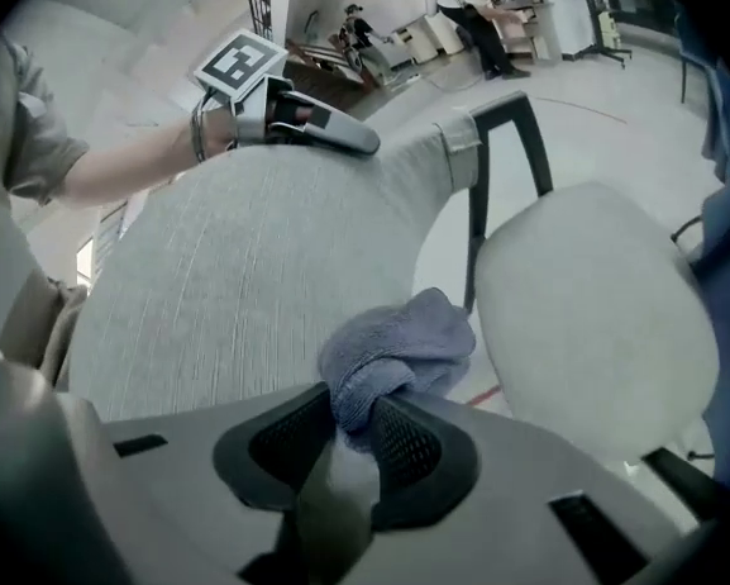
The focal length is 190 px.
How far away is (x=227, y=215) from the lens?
0.107 meters

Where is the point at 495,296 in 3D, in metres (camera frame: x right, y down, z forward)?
(0.202, 0.006, 0.269)

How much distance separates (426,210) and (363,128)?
0.142m

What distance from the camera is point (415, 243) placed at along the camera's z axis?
0.242 m

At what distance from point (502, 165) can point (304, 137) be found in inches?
47.11

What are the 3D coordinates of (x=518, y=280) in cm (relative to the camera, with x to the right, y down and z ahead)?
(23.2, -1.8, 25.0)

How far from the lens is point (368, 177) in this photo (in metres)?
0.190

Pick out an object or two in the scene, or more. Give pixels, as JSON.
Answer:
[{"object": "cloth", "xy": [401, 343]}]

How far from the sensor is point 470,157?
227 millimetres

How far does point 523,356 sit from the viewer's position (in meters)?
0.217

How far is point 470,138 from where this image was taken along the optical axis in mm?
203

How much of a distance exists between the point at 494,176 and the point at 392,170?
40.20 inches

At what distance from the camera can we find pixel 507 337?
241 millimetres

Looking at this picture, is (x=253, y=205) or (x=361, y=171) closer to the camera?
(x=253, y=205)

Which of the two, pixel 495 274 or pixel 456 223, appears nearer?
pixel 495 274

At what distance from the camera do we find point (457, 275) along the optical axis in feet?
2.508

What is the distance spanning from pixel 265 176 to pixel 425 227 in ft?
0.707

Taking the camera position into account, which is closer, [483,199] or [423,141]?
[423,141]
